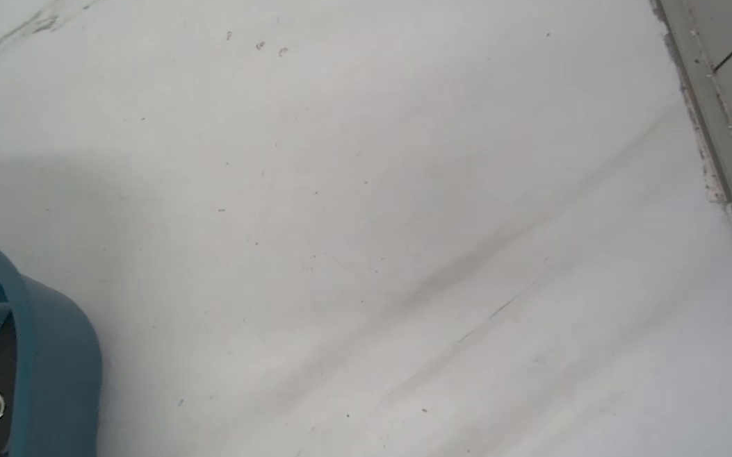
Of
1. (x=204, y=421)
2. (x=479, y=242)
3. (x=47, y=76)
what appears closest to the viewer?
(x=204, y=421)

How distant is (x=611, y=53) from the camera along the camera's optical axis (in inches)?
9.81

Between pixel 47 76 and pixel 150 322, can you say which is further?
pixel 47 76

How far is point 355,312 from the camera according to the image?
210mm

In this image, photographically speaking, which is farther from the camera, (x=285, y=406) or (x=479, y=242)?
(x=479, y=242)

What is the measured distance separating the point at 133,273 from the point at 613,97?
24.2 cm

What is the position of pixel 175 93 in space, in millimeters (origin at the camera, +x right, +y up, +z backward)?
(-102, 65, -248)

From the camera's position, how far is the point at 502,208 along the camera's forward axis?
225mm

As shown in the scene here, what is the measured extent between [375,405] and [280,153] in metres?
0.123

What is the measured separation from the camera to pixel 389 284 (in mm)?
214

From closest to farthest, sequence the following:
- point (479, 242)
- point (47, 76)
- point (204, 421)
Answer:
point (204, 421) < point (479, 242) < point (47, 76)

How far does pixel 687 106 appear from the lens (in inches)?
9.53

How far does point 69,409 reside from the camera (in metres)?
0.164

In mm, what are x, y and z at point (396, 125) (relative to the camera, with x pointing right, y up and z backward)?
(13, 45, -239)

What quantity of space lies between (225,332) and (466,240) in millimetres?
118

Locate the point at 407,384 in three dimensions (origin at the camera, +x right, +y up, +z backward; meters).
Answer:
(0.018, -0.064, -0.201)

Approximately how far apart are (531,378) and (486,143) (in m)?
0.103

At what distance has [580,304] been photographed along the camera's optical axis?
0.692 feet

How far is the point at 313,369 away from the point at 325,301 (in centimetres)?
2.9

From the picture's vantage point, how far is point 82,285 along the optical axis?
0.217 m

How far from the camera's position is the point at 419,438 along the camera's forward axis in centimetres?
19.4

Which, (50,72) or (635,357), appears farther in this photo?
(50,72)

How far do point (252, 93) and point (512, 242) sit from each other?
14.6cm
